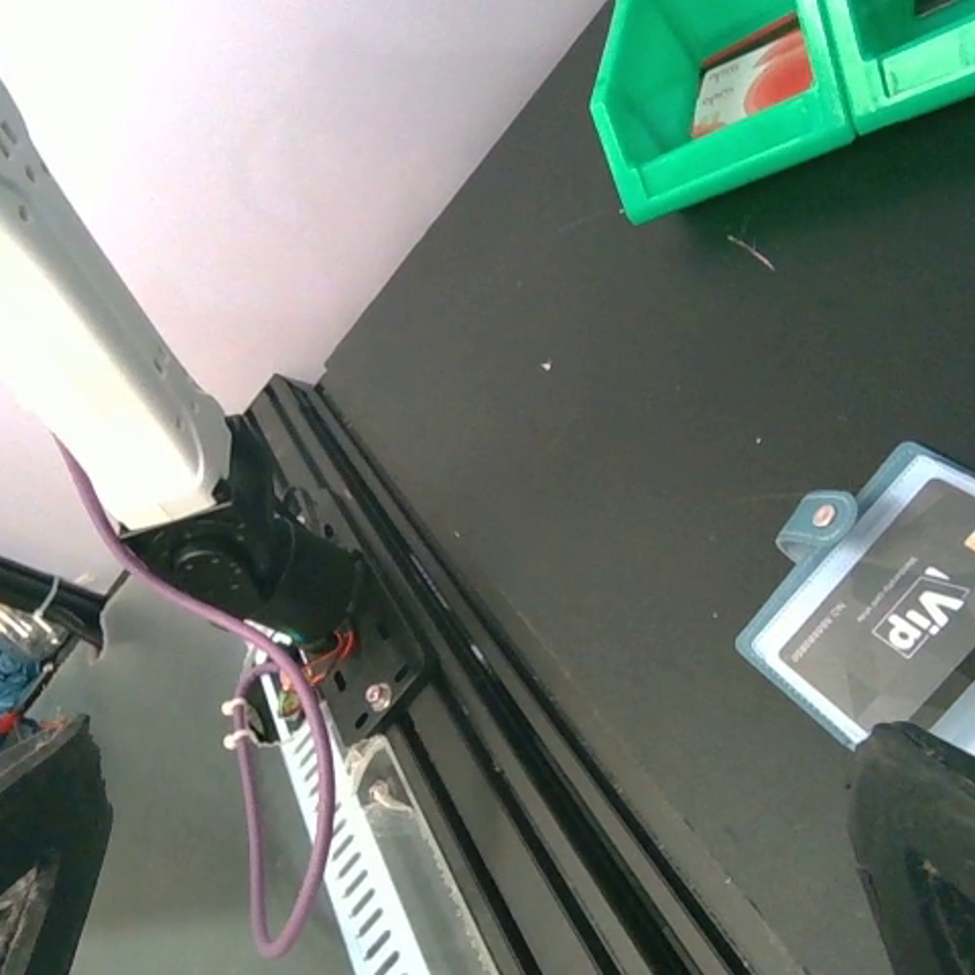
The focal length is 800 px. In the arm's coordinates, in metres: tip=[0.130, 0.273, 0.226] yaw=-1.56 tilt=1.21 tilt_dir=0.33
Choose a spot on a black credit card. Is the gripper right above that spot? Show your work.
Black credit card: at (939, 594)
Where the gripper would land: (960, 948)
Error right in the image: about 0.031 m (as if seen from straight overhead; perspective puts the point's pixel left of the landing spot)
Error up in the image: about 0.100 m
Image right, in the arm's axes = (cos(yaw), sin(yaw)) = (cos(-1.56), sin(-1.56)) = (0.011, -1.000)
Image up, in the arm's axes = (-sin(yaw), cos(yaw)) = (1.000, 0.011)
Move = error right * image right + error up * image up = 0.031 * (0.011, -1.000) + 0.100 * (1.000, 0.011) = (0.100, -0.030) m
Target = tip + move = (0.130, 0.273) + (0.100, -0.030) = (0.230, 0.243) m
Length of the move = sqrt(0.100^2 + (-0.030)^2) = 0.104 m
Lined up (within 0.02 m)? 0.104 >= 0.02, so no
